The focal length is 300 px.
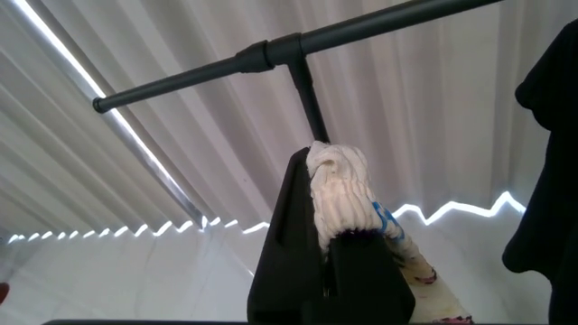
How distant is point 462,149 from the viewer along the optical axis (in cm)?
114.3

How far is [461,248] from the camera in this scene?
3.948 ft

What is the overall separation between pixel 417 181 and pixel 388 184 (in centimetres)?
12.4

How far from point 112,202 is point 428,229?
1.748 metres

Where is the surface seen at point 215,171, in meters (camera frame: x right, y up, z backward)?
(-0.363, -0.032, -1.466)

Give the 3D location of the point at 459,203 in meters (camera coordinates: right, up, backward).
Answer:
(0.783, -0.178, -1.336)

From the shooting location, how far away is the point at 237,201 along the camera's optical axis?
1.624 m

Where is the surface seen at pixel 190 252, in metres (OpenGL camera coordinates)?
(-0.562, -0.503, -1.675)

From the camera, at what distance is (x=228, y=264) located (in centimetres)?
153.7

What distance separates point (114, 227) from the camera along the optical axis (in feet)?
6.479

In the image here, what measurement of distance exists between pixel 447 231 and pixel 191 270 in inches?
50.94

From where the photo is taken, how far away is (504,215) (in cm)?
124.0

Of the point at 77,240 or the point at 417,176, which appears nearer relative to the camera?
the point at 417,176

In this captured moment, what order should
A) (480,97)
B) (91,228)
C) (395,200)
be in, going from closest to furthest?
(480,97) < (395,200) < (91,228)

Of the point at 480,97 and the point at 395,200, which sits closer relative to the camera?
the point at 480,97

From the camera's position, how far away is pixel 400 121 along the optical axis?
3.553 ft

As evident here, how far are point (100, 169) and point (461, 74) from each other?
5.574 ft

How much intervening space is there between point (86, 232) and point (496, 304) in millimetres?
2398

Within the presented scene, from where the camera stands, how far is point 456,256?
3.896ft

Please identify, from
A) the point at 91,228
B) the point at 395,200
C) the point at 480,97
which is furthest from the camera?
the point at 91,228

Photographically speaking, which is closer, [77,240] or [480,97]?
[480,97]

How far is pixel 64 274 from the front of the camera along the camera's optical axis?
1882mm

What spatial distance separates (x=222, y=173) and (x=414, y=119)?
0.910 metres
